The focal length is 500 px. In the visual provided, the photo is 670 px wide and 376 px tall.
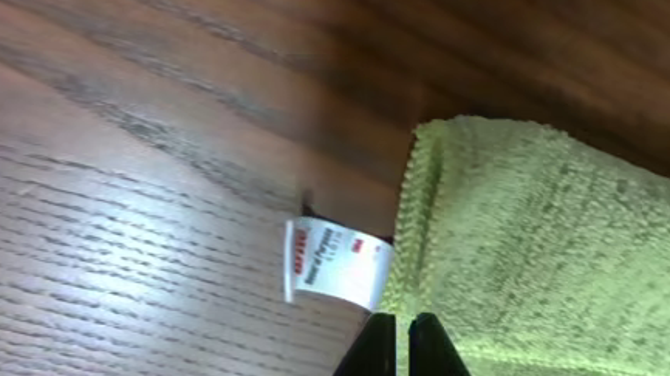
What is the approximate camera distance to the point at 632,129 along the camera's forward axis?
0.445 feet

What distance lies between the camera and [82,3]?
121 millimetres

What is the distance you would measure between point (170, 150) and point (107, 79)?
22 millimetres

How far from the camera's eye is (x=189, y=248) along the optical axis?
0.141 meters

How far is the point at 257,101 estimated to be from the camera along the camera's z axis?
13.0 centimetres

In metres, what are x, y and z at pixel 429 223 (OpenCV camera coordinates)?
(0.024, 0.009, 0.123)

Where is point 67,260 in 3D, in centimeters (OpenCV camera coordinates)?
(-6.8, 1.9, 14.0)

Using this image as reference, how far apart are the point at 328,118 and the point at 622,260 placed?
86mm

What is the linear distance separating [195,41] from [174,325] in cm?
7.7

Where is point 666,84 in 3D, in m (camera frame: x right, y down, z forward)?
(0.095, -0.030, 0.132)

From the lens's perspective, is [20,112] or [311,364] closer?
[20,112]

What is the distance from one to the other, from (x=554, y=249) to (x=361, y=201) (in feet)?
0.172

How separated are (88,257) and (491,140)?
108 millimetres

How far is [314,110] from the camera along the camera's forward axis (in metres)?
0.131

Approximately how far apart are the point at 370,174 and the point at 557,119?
5.5 centimetres

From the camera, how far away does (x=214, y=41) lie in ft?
0.410

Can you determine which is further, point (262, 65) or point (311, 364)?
point (311, 364)

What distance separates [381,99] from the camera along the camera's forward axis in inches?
5.14

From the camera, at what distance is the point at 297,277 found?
0.145 meters

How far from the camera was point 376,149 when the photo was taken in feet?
0.441
